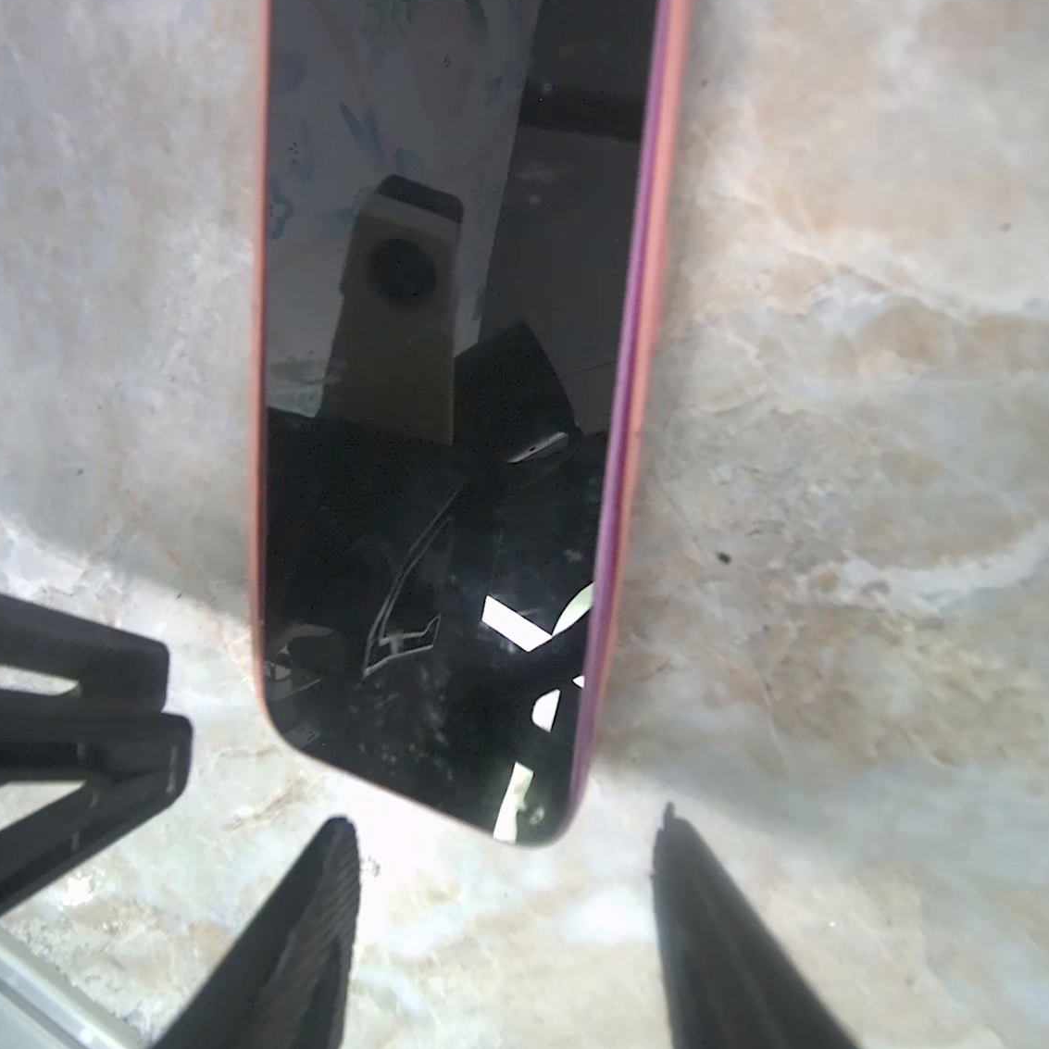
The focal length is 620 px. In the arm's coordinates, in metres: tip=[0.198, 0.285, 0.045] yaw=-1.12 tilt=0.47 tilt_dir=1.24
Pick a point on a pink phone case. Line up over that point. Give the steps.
Pink phone case: pixel (641, 214)
Going straight down, the gripper lands at: (526, 796)
Error right in the picture ≈ 0.016 m
Error up in the picture ≈ 0.089 m
Picture right, in the arm's axes = (cos(yaw), sin(yaw)) = (cos(-1.12), sin(-1.12)) = (0.436, -0.900)
Picture up, in the arm's axes = (-sin(yaw), cos(yaw)) = (0.900, 0.436)
Move = error right × picture right + error up × picture up = 0.016 × (0.436, -0.900) + 0.089 × (0.900, 0.436) = (0.087, 0.024) m
Goal = tip + move = (0.198, 0.285) + (0.087, 0.024) = (0.285, 0.309) m
Distance to move = √(0.087² + 0.024²) = 0.090 m
Already lined up (within 0.02 m)? 0.090 ≥ 0.02, so no
